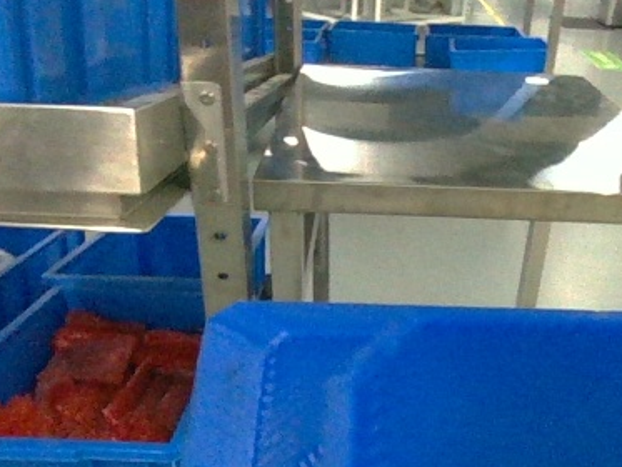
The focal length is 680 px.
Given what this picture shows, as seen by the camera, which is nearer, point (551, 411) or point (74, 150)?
point (551, 411)

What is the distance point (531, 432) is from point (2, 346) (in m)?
1.08

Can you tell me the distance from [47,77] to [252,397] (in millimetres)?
566

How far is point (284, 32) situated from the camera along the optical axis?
1.26 m

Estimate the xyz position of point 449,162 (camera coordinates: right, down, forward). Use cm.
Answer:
(17.3, -8.7, 84.0)

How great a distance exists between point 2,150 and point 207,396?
1.707 ft

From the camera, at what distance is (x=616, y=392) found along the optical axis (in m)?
0.08

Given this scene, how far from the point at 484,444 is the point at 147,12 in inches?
32.82

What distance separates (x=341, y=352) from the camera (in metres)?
0.09

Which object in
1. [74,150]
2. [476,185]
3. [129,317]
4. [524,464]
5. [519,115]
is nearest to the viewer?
[524,464]

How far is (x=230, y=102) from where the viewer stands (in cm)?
66.5

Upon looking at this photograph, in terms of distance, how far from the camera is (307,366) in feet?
0.30

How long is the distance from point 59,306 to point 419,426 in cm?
122.0

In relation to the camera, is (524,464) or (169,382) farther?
(169,382)

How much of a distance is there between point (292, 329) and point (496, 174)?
2.443 feet

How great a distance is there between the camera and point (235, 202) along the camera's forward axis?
0.71 m

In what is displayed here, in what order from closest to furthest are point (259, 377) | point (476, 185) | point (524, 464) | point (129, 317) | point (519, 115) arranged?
point (524, 464), point (259, 377), point (476, 185), point (519, 115), point (129, 317)

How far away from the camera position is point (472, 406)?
0.08 m

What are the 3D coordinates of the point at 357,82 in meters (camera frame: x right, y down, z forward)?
(0.085, -0.266, 1.225)

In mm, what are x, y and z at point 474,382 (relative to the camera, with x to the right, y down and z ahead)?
(20, 18, 80)

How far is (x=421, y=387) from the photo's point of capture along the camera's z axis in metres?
0.08

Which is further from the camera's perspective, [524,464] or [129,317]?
[129,317]

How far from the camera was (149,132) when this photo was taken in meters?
0.58
